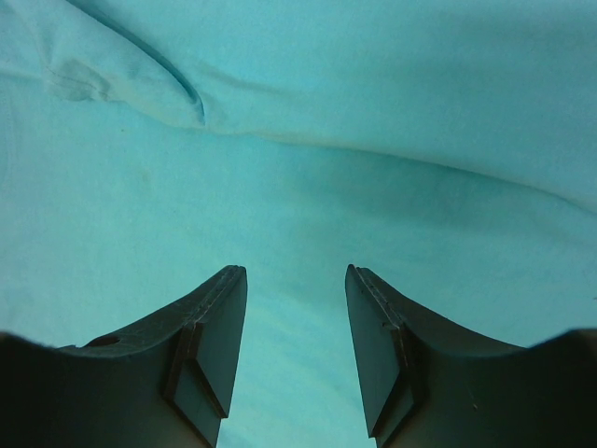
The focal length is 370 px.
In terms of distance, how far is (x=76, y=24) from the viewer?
17.8 centimetres

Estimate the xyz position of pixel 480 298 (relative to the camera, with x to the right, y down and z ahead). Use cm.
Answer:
(10.1, 4.1, 19.9)

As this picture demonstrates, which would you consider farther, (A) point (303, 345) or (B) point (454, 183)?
(A) point (303, 345)

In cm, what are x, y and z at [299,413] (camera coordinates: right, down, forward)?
(0.2, 13.2, 25.4)

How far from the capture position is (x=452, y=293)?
0.661 feet

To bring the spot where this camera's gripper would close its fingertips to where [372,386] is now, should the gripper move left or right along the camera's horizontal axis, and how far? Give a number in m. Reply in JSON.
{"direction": "right", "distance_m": 0.024}

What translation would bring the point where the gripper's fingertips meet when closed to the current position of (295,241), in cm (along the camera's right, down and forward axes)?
(0.2, -0.8, 6.0)

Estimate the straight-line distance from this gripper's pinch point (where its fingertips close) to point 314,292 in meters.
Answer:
0.074

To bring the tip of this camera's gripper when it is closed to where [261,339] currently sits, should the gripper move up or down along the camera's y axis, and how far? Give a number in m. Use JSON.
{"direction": "down", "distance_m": 0.057}

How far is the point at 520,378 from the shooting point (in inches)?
1.55

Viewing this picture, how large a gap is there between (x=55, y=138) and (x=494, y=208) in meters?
0.250

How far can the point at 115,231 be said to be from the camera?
232mm

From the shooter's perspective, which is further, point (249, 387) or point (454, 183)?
point (249, 387)

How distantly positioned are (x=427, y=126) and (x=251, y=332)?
161mm

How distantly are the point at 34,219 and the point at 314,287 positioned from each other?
0.630ft

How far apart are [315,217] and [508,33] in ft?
0.398

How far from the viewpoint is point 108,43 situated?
176mm

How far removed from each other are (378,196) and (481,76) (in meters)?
0.071

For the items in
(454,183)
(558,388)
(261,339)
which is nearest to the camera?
(558,388)

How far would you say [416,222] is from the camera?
0.192 m

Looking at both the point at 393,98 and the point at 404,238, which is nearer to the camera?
the point at 393,98

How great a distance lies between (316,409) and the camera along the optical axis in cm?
25.0

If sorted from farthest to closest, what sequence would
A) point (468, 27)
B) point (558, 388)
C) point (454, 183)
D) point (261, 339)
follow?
point (261, 339) > point (454, 183) > point (468, 27) > point (558, 388)

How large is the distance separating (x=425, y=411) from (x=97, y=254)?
0.237m

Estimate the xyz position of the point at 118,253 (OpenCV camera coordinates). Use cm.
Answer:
(-11.5, 2.0, 23.7)

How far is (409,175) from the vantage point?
0.184 meters

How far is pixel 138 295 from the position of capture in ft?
0.807
